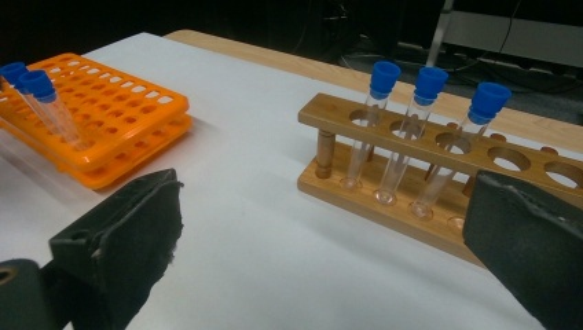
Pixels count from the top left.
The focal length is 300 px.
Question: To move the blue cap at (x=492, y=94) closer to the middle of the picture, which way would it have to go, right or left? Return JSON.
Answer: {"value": "left"}

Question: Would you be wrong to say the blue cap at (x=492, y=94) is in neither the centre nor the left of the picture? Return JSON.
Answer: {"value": "no"}

